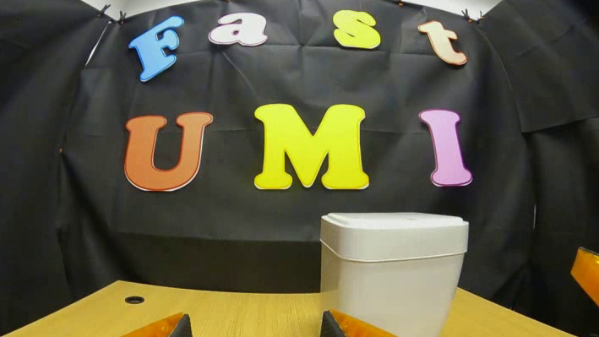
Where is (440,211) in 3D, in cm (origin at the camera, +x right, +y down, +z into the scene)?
(44.0, 13.4, 74.6)

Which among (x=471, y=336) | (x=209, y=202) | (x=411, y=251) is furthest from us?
(x=209, y=202)

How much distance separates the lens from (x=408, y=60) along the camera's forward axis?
83.5 centimetres

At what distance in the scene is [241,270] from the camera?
67.3 cm

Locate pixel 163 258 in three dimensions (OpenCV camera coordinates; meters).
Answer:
(-0.382, 0.282, 0.652)

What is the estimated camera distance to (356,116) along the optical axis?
794 millimetres

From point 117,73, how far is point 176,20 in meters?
0.335

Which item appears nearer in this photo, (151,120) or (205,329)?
(205,329)

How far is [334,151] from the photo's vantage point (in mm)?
766

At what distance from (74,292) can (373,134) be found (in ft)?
3.666

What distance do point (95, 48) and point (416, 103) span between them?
1.205m

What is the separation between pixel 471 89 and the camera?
807 mm

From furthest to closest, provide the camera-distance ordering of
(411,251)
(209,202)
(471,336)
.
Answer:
(209,202) → (471,336) → (411,251)

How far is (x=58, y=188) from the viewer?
0.602 meters

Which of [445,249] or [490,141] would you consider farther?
[490,141]

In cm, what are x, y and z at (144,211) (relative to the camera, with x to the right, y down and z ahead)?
(-44.2, 13.1, 67.4)

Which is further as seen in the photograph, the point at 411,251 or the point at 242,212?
the point at 242,212

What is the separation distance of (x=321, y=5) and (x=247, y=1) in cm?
29.0

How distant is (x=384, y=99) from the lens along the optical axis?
81.3 cm

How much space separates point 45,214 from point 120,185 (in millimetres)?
282

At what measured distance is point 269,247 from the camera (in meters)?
0.691

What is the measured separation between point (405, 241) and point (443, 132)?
68.9cm

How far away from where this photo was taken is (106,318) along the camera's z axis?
323 mm
